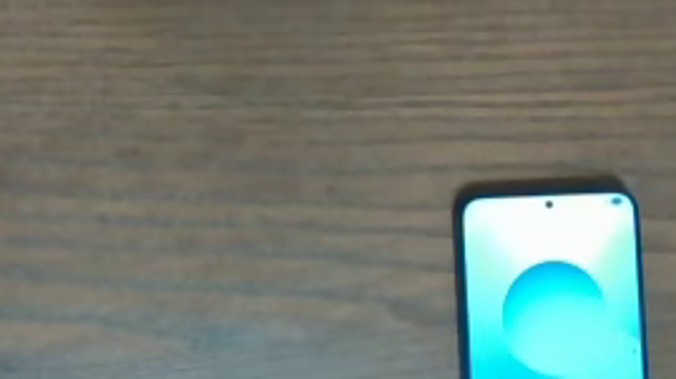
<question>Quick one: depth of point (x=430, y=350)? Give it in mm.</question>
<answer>~333 mm</answer>
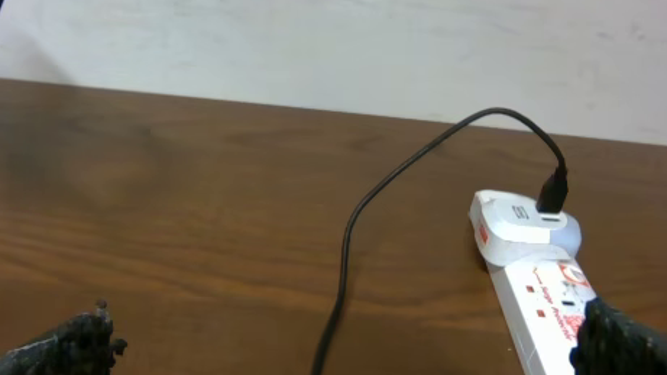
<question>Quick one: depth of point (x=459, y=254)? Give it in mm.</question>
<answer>~379 mm</answer>
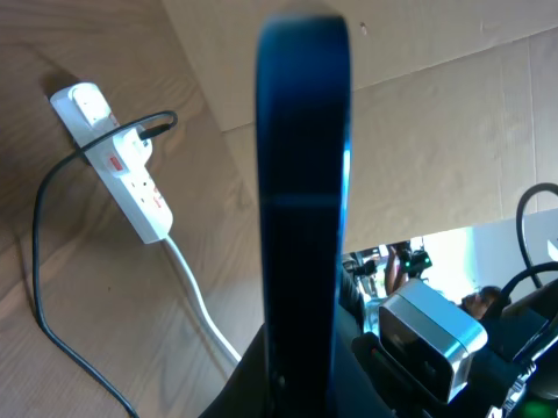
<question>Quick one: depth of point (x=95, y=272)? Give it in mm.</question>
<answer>~417 mm</answer>
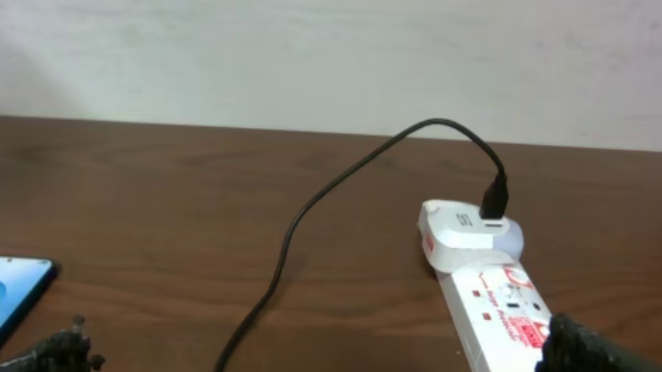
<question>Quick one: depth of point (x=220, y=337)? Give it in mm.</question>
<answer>~300 mm</answer>
